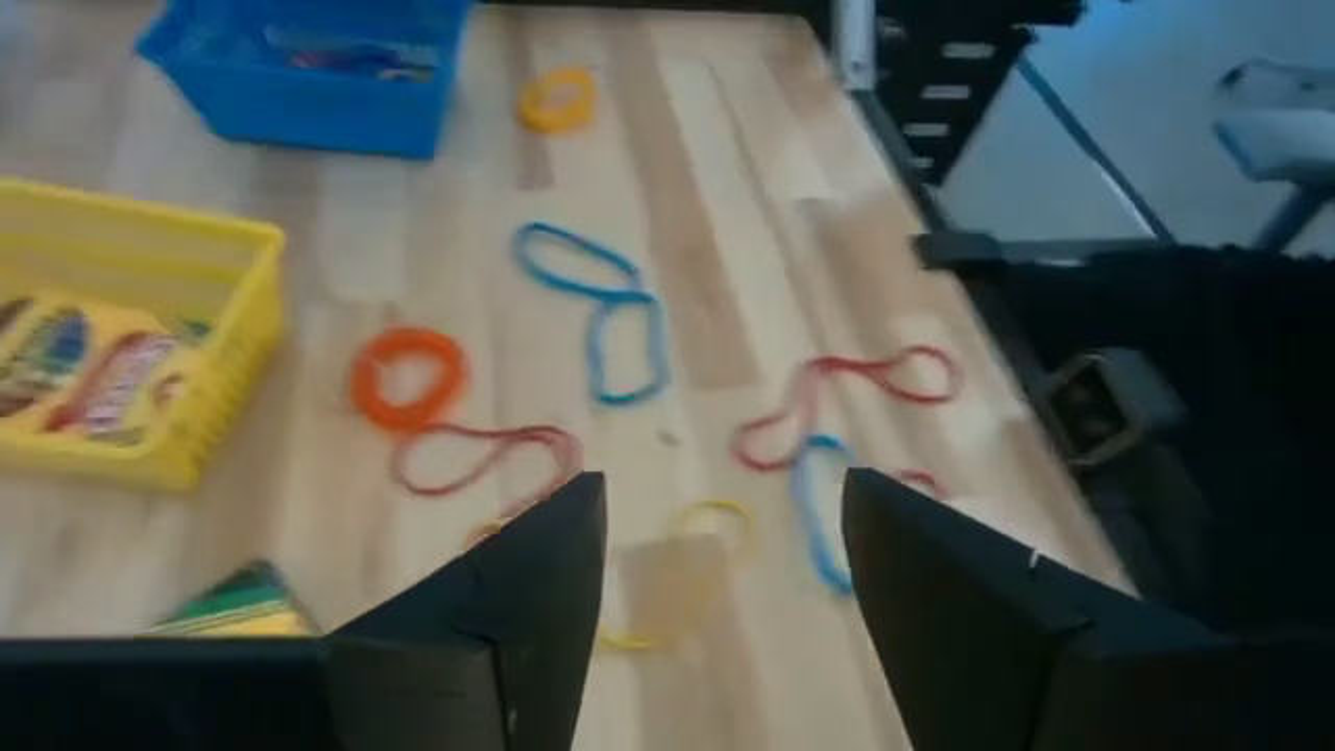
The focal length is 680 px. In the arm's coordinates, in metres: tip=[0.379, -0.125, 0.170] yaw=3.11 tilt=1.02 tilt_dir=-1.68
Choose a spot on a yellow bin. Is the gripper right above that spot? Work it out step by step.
Yellow bin: pixel (174, 263)
Spot straight below the gripper: (642, 728)
Offset right in the picture ~ -0.215 m
Offset up in the picture ~ 0.169 m
Picture right, in the arm's axes = (cos(yaw), sin(yaw)) = (cos(3.11), sin(3.11)) = (-1.000, 0.032)
Picture up, in the arm's axes = (-sin(yaw), cos(yaw)) = (-0.032, -1.000)
Move = offset right * picture right + offset up * picture up = -0.215 * (-1.000, 0.032) + 0.169 * (-0.032, -1.000) = (0.210, -0.176) m
Goal = tip + move = (0.379, -0.125) + (0.210, -0.176) = (0.589, -0.301) m
Distance to move = sqrt(0.210**2 + (-0.176)**2) = 0.274 m
Lined up (within 0.02 m)? 0.274 >= 0.02, so no
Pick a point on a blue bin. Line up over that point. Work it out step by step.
Blue bin: pixel (341, 117)
Spot straight below the gripper: (642, 728)
Offset right in the picture ~ -0.181 m
Offset up in the picture ~ 0.293 m
Picture right, in the arm's axes = (cos(yaw), sin(yaw)) = (cos(3.11), sin(3.11)) = (-1.000, 0.032)
Picture up, in the arm's axes = (-sin(yaw), cos(yaw)) = (-0.032, -1.000)
Move = offset right * picture right + offset up * picture up = -0.181 * (-1.000, 0.032) + 0.293 * (-0.032, -1.000) = (0.172, -0.299) m
Goal = tip + move = (0.379, -0.125) + (0.172, -0.299) = (0.551, -0.424) m
Distance to move = sqrt(0.172**2 + (-0.299)**2) = 0.345 m
Lined up before moving (within 0.02 m)? 0.345 >= 0.02, so no
